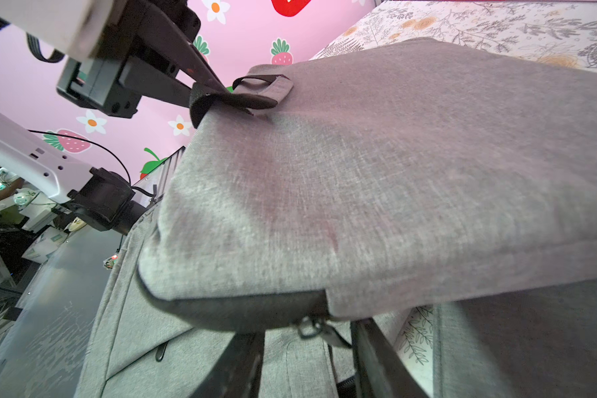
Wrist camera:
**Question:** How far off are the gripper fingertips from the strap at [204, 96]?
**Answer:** roughly 13.6cm

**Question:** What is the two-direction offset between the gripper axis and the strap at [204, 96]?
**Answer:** 6.6cm to the left, then 7.7cm up

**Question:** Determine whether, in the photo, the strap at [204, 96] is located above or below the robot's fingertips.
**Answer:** above

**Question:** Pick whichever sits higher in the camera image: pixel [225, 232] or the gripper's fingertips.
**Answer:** pixel [225, 232]

